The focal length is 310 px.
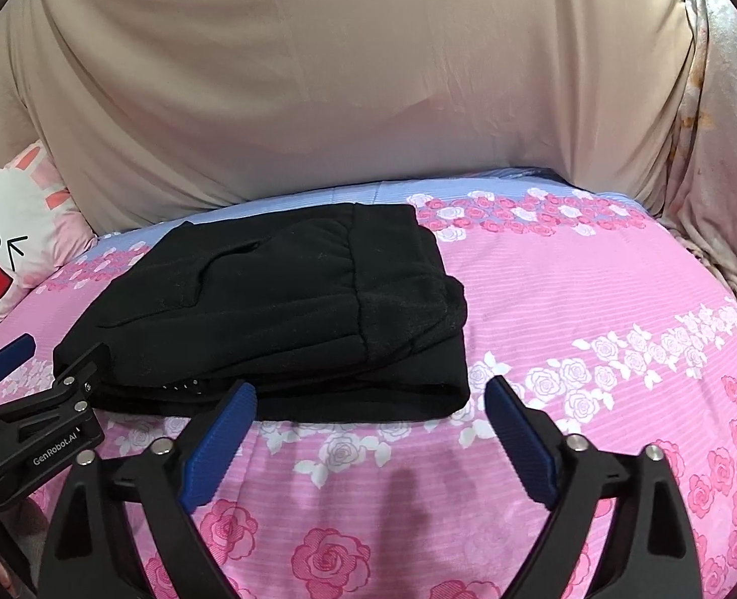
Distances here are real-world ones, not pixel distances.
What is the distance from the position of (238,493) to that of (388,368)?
0.356 feet

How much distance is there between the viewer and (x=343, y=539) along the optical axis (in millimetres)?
114

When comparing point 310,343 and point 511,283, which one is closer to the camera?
point 310,343

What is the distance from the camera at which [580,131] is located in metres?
0.357

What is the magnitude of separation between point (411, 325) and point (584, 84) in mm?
484

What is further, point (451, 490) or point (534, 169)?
point (534, 169)

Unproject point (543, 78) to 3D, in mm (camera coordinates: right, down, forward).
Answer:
(262, -329, 320)

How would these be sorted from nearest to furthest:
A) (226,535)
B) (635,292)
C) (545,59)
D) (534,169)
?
(226,535), (635,292), (545,59), (534,169)

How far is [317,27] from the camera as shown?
0.268 meters

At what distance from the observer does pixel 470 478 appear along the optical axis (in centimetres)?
13.3

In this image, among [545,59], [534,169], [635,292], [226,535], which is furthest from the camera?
[534,169]

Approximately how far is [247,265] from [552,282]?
0.258 metres

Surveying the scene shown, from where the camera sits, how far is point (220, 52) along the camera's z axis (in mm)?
277

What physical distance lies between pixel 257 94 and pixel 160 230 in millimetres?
330

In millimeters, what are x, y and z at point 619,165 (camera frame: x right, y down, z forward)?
(447, -235, 377)

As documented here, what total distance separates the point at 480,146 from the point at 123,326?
0.519m

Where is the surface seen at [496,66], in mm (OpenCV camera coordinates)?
(180, -326, 316)

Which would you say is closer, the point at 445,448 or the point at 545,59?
the point at 445,448

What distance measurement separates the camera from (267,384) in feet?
0.509

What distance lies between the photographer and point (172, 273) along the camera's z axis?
186 millimetres

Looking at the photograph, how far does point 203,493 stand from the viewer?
2.52 inches

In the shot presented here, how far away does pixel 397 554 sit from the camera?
0.346 ft

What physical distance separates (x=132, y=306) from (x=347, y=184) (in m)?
0.391
